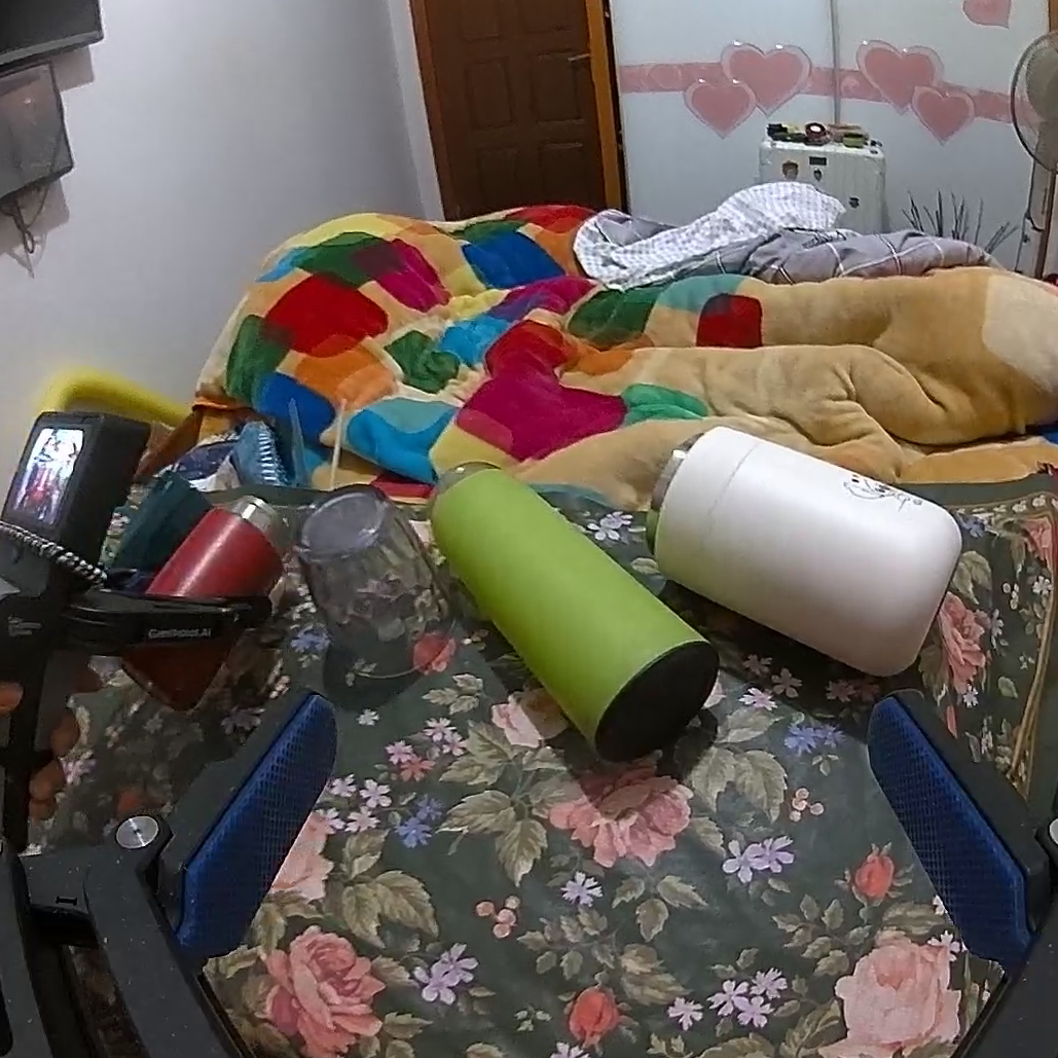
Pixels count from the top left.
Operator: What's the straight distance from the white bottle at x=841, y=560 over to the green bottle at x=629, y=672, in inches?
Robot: 3.9
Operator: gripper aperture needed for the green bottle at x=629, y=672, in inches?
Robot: 2.4
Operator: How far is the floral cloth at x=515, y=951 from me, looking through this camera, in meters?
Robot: 0.211
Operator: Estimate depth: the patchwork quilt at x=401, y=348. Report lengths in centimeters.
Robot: 80.3
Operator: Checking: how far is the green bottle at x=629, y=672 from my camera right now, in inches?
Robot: 9.3
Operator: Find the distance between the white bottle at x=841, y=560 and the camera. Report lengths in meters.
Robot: 0.251
